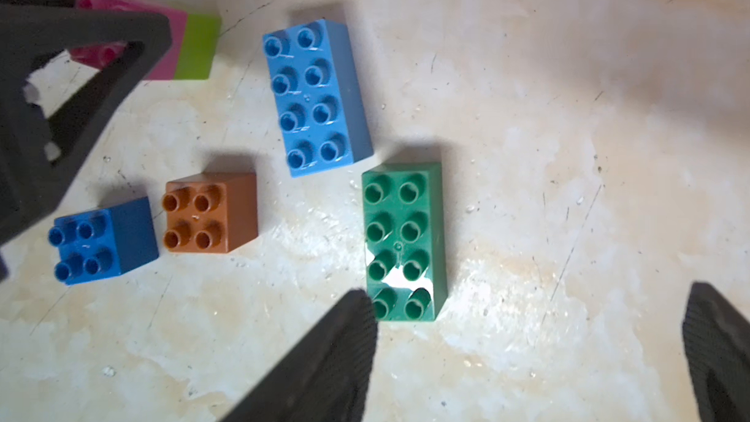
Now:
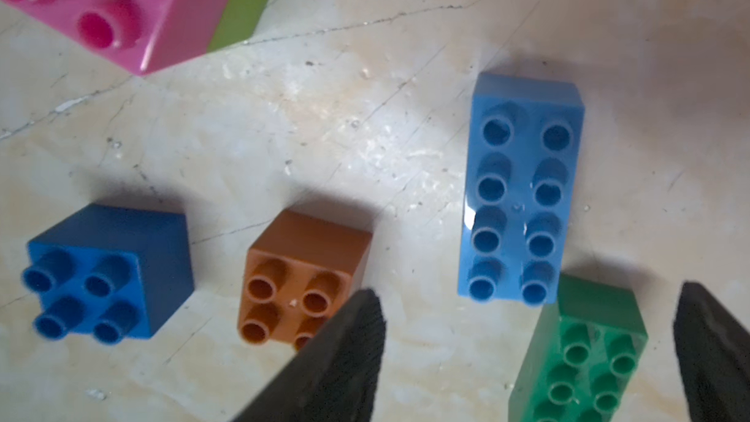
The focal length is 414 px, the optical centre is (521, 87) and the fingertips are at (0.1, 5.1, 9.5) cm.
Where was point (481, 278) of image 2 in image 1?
[293, 151]
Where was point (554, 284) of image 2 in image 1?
[347, 148]
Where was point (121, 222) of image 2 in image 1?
[109, 206]
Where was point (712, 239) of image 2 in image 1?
[478, 99]
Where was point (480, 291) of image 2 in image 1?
[295, 161]
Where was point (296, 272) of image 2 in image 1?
[194, 192]
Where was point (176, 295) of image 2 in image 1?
[145, 256]
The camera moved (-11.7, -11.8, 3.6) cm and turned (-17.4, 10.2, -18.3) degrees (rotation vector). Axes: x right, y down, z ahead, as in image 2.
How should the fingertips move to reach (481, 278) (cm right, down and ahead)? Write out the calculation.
Match in image 1: (293, 151)
Lens distortion: small
Without the rotation = (293, 151) rotated by (17.4, -10.2, 18.3) degrees = (189, -74)
Shift in y = -74 - 278 = -352 px
Pixels from centre = -74 - 87 = -161 px
Depth = (focal length * move down - pixels from centre * move ahead) / shift = (414 * (-11.8) - (-161) * 3.6) / (-352) = (-4885.2 - (-579.6)) / (-352) = -4305.6 / (-352) = 12.2 cm
Right of the camera ≈ -1.2 cm
Down from the camera ≈ 5.3 cm
Offset = (right, down, depth) - fingertips = (-1.2, 5.3, 12.2) - (0.1, 5.1, 9.5) = (-1.3, 0.2, 2.7) cm
Between the fingers? no
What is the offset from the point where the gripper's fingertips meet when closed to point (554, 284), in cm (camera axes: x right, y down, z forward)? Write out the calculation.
Match in image 1: (347, 148)
Lens distortion: small
Without the rotation = (347, 148) rotated by (17.4, -10.2, 18.3) degrees = (257, -56)
Shift in y = -56 - 284 = -340 px
Pixels from centre = -56 - 87 = -143 px
Depth = (focal length * move down - pixels from centre * move ahead) / shift = (414 * (-11.8) - (-143) * 3.6) / (-340) = (-4885.2 - (-514.8)) / (-340) = -4370.4 / (-340) = 12.9 cm
Right of the camera ≈ 1.0 cm
Down from the camera ≈ 5.7 cm
Offset = (right, down, depth) - fingertips = (1.0, 5.7, 12.9) - (0.1, 5.1, 9.5) = (0.9, 0.6, 3.4) cm
Between the fingers? no
